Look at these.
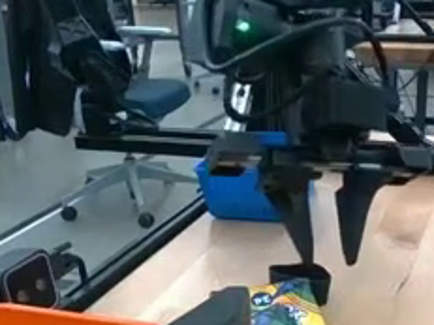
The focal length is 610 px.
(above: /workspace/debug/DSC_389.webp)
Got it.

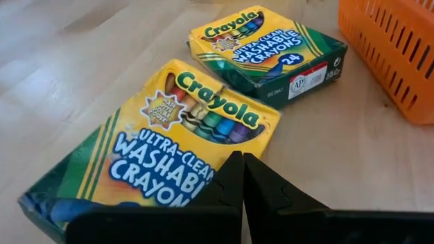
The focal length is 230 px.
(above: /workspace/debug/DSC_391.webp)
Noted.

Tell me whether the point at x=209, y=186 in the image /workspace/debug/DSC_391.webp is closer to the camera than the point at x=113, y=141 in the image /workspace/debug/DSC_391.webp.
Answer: yes
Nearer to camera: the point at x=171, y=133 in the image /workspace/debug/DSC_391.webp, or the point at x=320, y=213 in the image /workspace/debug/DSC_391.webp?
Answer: the point at x=320, y=213 in the image /workspace/debug/DSC_391.webp
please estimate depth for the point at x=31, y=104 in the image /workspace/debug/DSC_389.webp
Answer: 10.1 feet
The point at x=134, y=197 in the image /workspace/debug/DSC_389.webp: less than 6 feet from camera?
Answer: no
